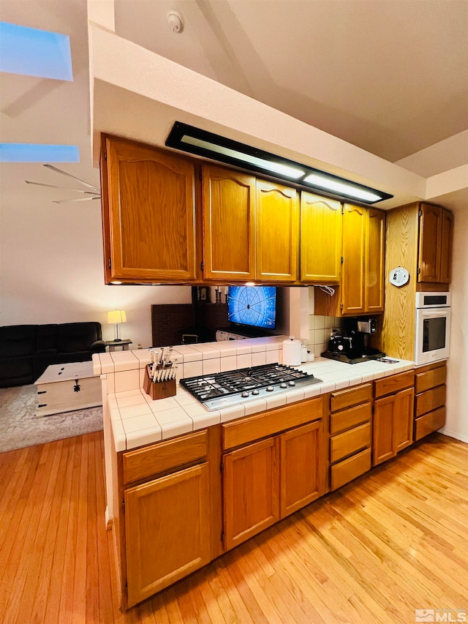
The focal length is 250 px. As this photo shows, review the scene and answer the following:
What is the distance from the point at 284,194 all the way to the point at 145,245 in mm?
1067

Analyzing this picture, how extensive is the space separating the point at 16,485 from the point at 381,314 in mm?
3551

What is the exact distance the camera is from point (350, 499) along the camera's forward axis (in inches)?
73.0

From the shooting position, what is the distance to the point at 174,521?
1183mm

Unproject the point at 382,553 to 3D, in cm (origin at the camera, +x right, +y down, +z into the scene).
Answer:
(86, 139, 145)

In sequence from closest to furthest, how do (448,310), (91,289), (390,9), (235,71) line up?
(390,9) → (235,71) → (448,310) → (91,289)

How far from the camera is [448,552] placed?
1.45 m

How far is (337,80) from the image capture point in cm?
179

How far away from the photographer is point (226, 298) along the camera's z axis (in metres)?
4.62

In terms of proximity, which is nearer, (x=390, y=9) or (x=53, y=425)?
(x=390, y=9)

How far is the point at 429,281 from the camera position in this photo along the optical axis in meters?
2.31

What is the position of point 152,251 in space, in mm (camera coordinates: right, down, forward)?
(-445, -331, 1373)

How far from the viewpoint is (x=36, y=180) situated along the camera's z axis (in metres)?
3.79

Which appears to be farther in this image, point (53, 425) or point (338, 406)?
point (53, 425)

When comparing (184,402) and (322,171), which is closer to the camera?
(184,402)

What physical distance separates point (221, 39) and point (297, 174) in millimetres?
903

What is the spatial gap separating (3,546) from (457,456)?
11.5 ft

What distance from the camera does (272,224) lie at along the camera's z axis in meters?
1.76

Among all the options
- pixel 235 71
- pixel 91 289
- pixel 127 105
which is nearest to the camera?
pixel 127 105

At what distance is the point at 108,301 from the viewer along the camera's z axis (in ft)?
17.3

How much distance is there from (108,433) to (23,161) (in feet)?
12.5

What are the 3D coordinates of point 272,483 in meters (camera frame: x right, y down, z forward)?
(0.23, 1.01, 1.49)

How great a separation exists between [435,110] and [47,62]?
301 cm
